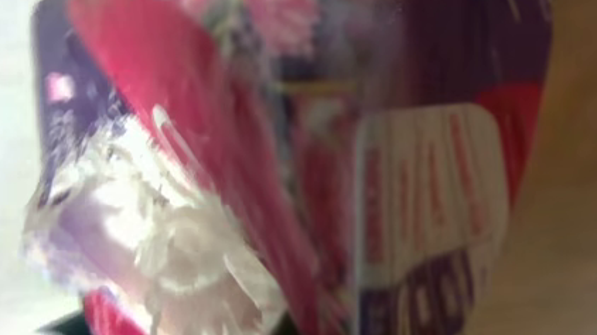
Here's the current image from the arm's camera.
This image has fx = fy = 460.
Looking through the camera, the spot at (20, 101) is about 32.1 centimetres away.
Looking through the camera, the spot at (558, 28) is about 20.7 centimetres away.
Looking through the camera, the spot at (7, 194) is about 37.6 centimetres away.
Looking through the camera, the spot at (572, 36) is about 20.2 centimetres away.
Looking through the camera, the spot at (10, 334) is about 52.5 centimetres away.
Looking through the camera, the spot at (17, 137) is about 34.2 centimetres away.
